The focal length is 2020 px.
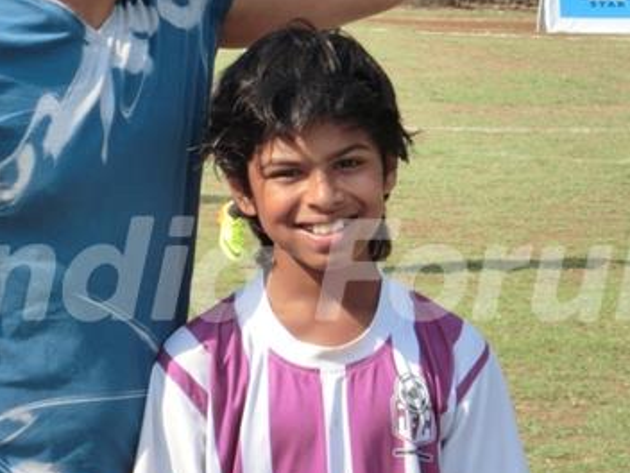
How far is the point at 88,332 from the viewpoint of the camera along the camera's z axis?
2.59m

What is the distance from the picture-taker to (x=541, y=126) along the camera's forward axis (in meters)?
15.6

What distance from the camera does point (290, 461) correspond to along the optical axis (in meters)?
2.71

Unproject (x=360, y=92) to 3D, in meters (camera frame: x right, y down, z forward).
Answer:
(0.06, -0.20, 2.77)

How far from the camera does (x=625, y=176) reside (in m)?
13.1

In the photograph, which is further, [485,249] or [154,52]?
[485,249]

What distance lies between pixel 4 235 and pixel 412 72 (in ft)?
54.3

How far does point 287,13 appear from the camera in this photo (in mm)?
2911

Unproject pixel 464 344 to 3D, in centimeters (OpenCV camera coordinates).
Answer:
(21, 15, 282)

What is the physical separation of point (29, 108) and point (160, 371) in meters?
0.40

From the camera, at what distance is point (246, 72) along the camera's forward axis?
277cm

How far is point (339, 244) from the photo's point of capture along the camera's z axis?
9.13 ft

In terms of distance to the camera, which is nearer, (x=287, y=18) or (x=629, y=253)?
(x=287, y=18)

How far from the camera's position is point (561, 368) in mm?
7982

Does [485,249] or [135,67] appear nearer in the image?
[135,67]

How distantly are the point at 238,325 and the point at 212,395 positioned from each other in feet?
0.45

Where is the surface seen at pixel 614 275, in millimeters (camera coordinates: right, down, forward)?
(1489, 192, 9995)

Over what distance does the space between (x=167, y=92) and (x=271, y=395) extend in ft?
1.42

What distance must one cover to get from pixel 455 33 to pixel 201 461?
21336 mm

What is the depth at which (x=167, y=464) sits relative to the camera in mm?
2662

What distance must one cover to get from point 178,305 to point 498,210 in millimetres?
9043
